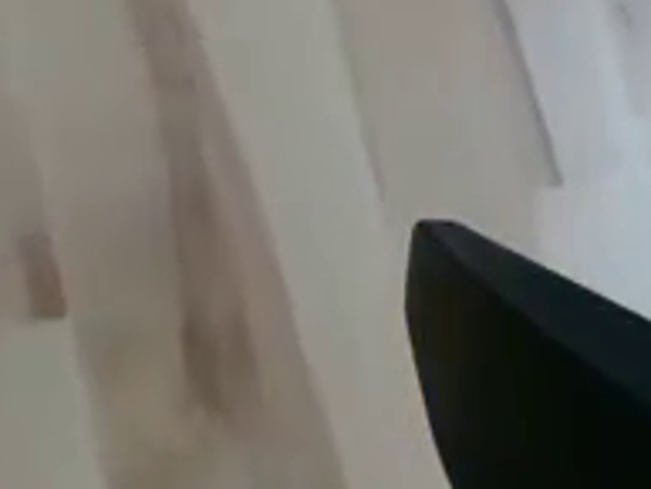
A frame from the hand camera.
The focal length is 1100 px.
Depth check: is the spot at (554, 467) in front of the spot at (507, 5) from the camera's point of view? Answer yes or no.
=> yes
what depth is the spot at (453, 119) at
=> 31.1 cm
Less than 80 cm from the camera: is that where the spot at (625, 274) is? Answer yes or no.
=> yes
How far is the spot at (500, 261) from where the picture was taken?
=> 10.5 cm
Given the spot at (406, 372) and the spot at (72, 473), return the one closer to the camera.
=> the spot at (72, 473)
